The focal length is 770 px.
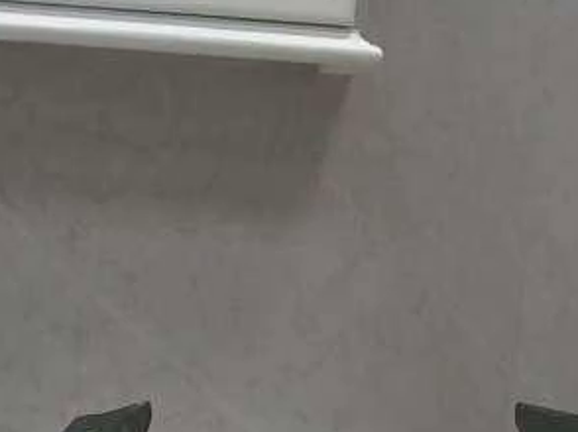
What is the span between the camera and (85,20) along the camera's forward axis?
505mm

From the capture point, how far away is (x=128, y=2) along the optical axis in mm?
506

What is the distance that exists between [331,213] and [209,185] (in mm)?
104

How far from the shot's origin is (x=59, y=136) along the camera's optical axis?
0.622 m

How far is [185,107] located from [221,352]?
209 millimetres

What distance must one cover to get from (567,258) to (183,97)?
35.6 cm

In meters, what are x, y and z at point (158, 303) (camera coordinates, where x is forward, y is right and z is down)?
(0.644, -0.110, 0.074)

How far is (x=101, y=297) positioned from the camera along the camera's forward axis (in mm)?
640

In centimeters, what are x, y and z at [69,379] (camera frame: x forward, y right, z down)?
(64.7, -18.6, 14.0)

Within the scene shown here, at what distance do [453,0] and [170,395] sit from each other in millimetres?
408

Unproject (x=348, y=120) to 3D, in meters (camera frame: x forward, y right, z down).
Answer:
(0.637, 0.049, -0.079)

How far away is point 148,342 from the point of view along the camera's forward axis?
648 mm

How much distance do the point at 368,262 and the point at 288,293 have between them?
74 mm

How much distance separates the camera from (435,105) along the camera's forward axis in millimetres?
640

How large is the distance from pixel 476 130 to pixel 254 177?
0.191m

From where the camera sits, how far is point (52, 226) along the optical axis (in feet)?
2.066

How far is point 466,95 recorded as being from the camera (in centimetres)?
64.1

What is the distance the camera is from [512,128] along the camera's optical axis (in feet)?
2.122
